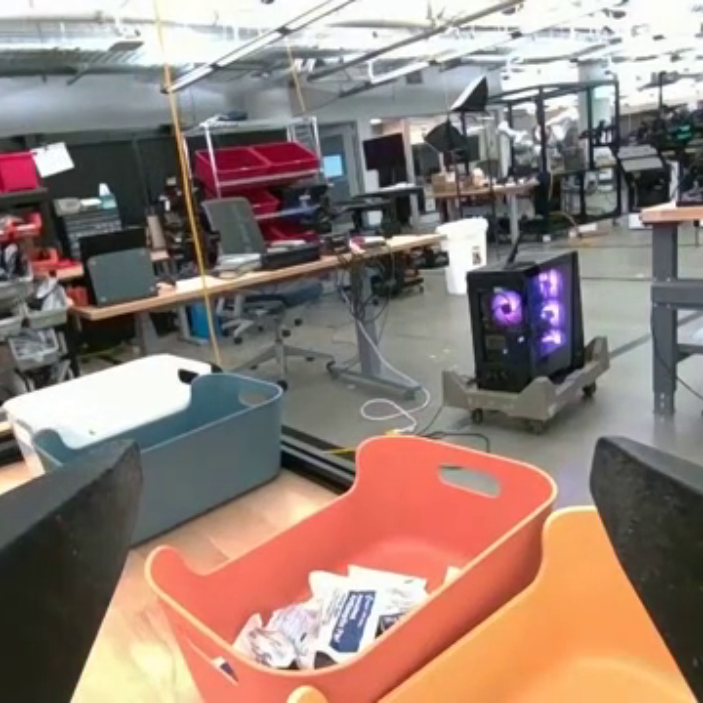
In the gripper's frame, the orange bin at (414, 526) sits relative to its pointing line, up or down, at 8.3 in down.
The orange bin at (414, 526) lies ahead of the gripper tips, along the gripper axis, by 10.8 in.
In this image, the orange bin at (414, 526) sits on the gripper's right.
